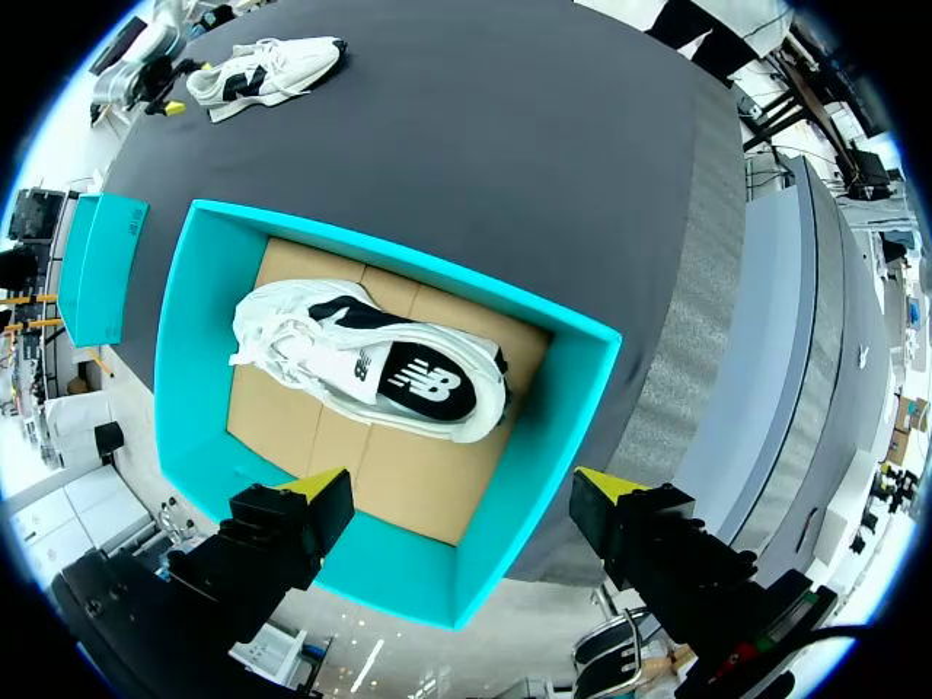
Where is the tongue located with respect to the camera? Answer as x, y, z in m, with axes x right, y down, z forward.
(-0.085, 0.011, 0.224)
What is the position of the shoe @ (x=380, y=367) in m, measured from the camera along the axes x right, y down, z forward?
(-0.062, 0.008, 0.224)
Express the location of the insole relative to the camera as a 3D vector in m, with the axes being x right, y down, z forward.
(-0.035, 0.020, 0.267)
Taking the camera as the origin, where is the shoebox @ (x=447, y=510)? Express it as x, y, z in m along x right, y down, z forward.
(-0.019, 0.182, 0.333)
